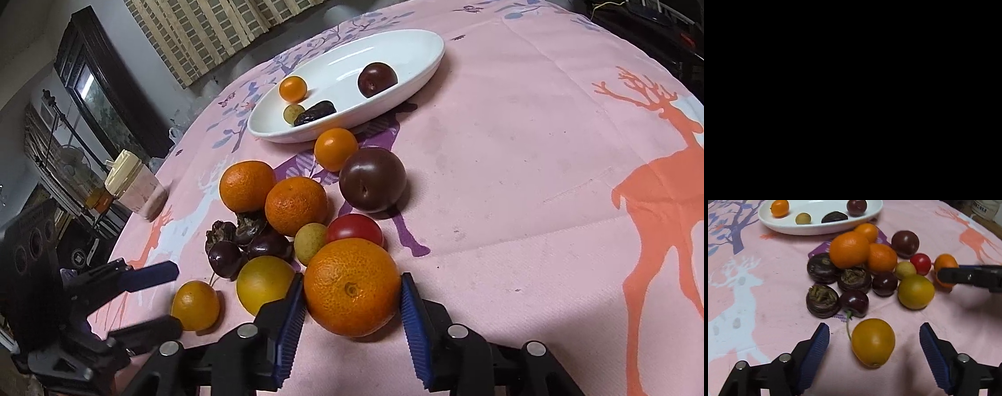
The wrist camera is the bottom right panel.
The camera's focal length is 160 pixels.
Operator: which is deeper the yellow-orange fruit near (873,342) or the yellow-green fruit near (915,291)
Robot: the yellow-green fruit
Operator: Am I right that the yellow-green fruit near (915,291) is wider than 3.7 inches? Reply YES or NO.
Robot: NO
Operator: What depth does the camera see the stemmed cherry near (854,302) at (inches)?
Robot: 6.0 inches
